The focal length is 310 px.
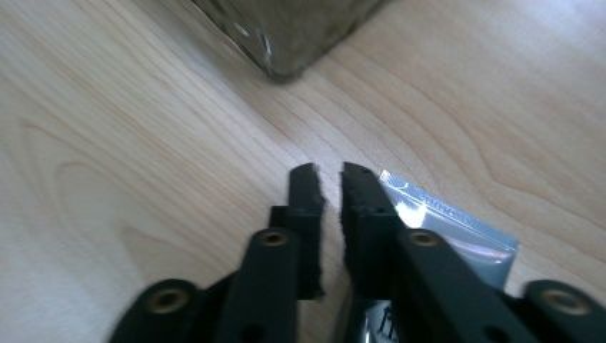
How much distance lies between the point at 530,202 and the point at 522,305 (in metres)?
0.10

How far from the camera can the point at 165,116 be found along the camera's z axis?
14.2 centimetres

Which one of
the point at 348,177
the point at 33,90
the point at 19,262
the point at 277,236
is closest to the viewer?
the point at 277,236

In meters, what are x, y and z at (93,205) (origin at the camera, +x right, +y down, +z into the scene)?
(-0.089, 0.014, 0.131)

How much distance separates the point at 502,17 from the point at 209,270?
188 mm

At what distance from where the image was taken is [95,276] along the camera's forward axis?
4.84 inches

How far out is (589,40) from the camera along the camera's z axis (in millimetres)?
156

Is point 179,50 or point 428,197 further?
point 179,50

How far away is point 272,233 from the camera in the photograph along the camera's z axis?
72mm

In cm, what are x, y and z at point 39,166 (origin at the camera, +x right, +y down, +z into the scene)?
(-11.6, -0.2, 13.5)

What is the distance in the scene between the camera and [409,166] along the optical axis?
0.448ft

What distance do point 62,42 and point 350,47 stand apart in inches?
5.65

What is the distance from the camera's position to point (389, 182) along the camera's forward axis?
132 mm

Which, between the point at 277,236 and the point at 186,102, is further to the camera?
the point at 186,102

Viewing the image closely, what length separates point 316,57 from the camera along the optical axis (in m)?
0.15

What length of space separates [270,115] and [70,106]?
94 millimetres

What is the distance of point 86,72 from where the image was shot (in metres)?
0.15
